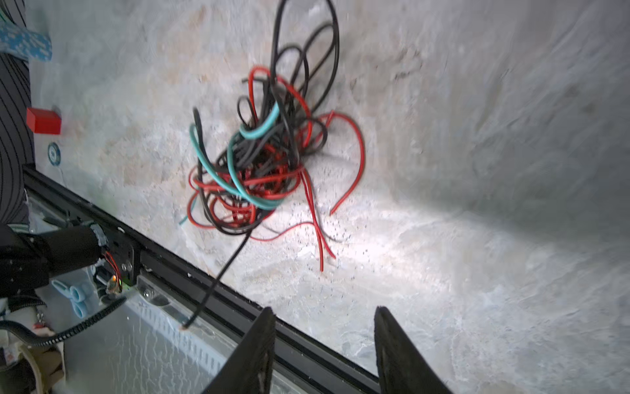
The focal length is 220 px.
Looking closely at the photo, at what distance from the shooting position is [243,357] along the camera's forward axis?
2.58 inches

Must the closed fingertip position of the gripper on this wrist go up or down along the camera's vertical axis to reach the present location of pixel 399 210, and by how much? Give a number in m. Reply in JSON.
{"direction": "up", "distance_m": 0.038}

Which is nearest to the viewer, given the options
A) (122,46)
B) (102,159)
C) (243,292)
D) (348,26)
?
(348,26)

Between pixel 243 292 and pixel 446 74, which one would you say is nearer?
pixel 446 74

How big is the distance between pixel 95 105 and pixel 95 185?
4.74 inches

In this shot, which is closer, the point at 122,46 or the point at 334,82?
the point at 334,82

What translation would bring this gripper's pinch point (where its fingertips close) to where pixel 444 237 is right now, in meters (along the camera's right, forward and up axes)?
(0.095, 0.078, 0.019)

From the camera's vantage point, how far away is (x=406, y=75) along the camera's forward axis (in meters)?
0.168

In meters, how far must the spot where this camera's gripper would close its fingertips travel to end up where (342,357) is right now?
0.164

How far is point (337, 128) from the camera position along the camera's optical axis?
0.638 ft

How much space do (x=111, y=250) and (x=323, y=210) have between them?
371 millimetres

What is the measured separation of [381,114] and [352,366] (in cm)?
22.2

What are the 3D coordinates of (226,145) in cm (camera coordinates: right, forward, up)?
(-10.9, 24.6, 5.1)

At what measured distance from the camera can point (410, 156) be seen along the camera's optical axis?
0.572ft

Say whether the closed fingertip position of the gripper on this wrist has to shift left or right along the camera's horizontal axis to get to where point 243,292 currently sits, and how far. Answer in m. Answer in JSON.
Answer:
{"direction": "left", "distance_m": 0.095}

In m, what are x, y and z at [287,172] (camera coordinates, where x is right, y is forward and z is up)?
(-0.028, 0.170, 0.015)

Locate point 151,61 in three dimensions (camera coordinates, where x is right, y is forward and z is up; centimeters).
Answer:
(-21.7, 27.7, 15.6)

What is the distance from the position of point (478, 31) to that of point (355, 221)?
0.154 meters

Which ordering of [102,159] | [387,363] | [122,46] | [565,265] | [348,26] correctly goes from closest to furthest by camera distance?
[387,363] → [565,265] → [348,26] → [122,46] → [102,159]

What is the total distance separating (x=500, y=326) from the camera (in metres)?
0.164

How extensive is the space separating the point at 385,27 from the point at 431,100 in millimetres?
65

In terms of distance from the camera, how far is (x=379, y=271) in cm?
19.5

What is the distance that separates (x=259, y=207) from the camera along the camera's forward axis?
0.165 m

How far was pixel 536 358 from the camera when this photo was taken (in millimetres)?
158

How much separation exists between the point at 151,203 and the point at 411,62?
35.9cm

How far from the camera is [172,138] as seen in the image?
28.0 cm
